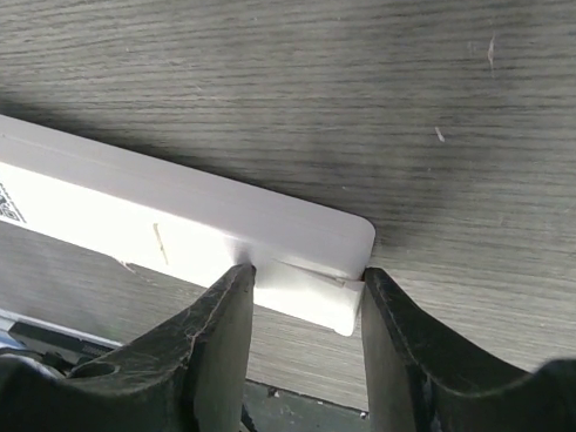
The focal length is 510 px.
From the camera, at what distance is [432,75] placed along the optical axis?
9.1 cm

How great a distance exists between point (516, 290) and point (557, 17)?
74 mm

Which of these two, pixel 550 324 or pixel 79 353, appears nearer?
pixel 550 324

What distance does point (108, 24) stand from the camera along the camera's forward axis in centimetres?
11.2

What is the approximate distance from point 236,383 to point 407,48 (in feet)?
0.25

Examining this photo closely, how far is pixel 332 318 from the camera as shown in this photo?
14.4cm

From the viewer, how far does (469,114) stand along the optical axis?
9.4 centimetres

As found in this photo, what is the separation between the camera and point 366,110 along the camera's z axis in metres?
0.10

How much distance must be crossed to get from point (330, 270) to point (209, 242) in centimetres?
3.5

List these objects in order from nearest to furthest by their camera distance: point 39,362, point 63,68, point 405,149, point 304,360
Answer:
point 405,149, point 63,68, point 304,360, point 39,362

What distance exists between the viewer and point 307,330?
0.19 meters

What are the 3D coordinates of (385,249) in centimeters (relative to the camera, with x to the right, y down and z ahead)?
(2.6, 0.9, 13.5)

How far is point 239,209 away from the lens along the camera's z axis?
5.25 inches

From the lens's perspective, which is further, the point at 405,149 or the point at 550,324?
the point at 550,324

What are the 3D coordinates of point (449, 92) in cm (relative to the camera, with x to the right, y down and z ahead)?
(3.0, -2.3, 9.2)

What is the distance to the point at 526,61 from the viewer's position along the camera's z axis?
0.08 metres

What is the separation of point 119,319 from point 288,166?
0.617 ft

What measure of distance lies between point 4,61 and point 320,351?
0.14 m

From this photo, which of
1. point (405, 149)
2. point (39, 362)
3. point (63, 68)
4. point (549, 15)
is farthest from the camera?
point (39, 362)

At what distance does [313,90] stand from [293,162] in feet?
0.07

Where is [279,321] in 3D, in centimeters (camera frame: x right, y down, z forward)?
(-0.3, 4.0, 19.5)

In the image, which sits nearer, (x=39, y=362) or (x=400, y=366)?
(x=400, y=366)

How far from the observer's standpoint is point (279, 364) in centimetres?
22.9
